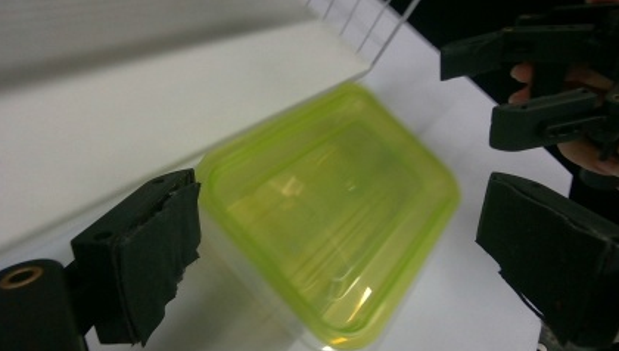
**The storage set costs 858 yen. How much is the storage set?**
The storage set costs 858 yen.

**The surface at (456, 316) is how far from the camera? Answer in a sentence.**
Looking through the camera, the surface at (456, 316) is about 21.8 centimetres away.

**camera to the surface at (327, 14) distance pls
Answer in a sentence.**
The surface at (327, 14) sits 37.2 centimetres from the camera.

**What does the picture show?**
A plastic container with a translucent yellow-green lid sits on a white surface, with dark gripper parts around the edges of the view.

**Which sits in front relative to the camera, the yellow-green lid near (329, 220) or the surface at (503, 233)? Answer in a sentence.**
Of the yellow-green lid near (329, 220) and the surface at (503, 233), nearest the camera position is the surface at (503, 233).

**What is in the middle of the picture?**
It is a plastic container with a yellow-green lid.

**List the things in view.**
A lidded plastic container, a white surface, a white panel, thin white wires, black gripper parts and part of a hand.

